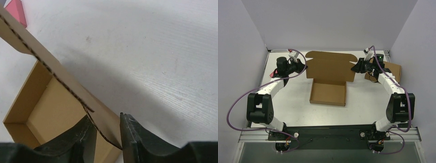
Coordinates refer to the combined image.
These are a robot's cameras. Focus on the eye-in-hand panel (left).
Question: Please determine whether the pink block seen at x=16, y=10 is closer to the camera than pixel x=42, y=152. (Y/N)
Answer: N.

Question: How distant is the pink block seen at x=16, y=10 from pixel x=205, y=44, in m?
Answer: 0.567 m.

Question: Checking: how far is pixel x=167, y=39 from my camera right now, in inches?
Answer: 12.9 in.

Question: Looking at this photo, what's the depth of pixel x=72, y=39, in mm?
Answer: 453 mm.

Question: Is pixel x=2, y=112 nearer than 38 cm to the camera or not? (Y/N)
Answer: N.

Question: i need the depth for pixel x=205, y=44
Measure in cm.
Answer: 29.2 cm.

